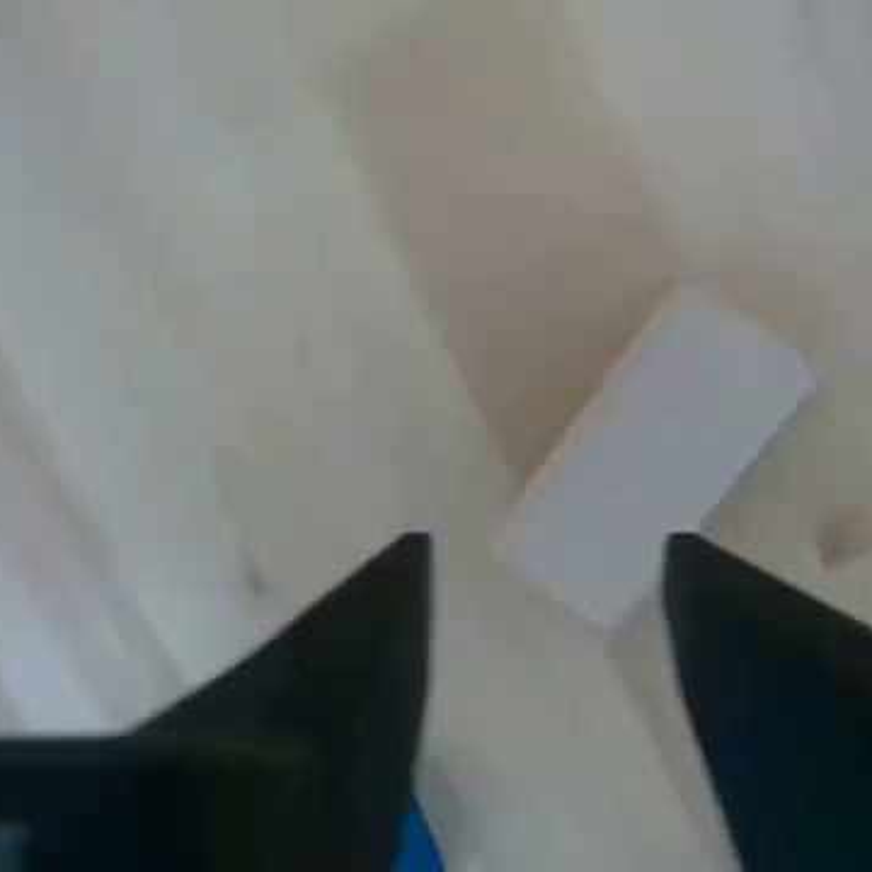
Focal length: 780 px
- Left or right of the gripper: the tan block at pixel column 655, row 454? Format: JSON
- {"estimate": "right"}
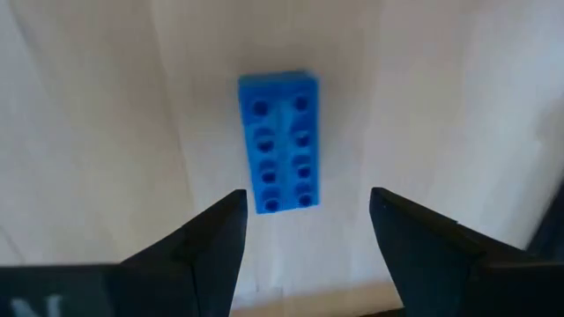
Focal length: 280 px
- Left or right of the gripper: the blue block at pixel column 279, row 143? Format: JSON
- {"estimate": "left"}
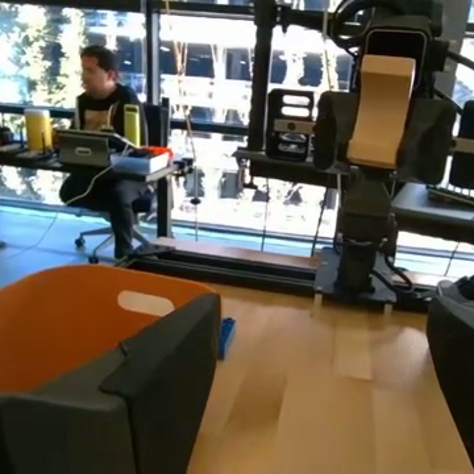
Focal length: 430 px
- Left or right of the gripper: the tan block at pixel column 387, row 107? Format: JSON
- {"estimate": "right"}
